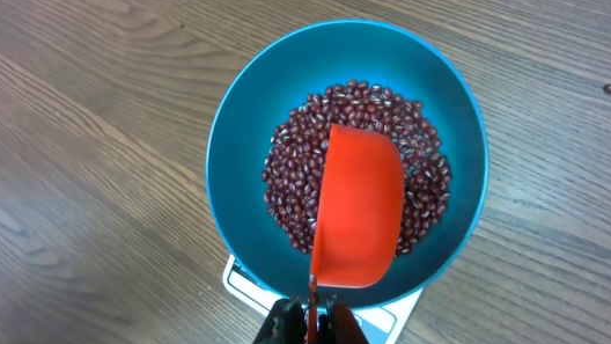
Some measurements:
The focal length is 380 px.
Q: 5 cm — is the scoop at (359, 209) closer than that to the camera?
A: No.
Q: Not the pixel distance, the real one: how far is the beans at (292, 180) from the scoop at (359, 209)? Tell me briefly.
A: 15.7 cm or so.
Q: i need the depth for point (427, 102)
Tell me briefly.
A: Around 24.6 cm.
Q: In this image, is point (567, 14) over 65 cm away from the camera?
A: No.
Q: depth from camera for the bowl at (234, 174)
Tell me briefly.
A: Roughly 26.1 cm.
Q: Give the depth of the beans at (292, 180) relative to the camera. Answer in a sentence.
A: The depth is 26.9 cm.
Q: What distance separates point (601, 238) from the camera? Answer in a sentence.
A: The depth is 24.6 cm.
Q: As seen in the photo, which lies farther from the camera: point (272, 222) or point (46, 216)? Answer in a sentence.
A: Point (46, 216) lies farther out.
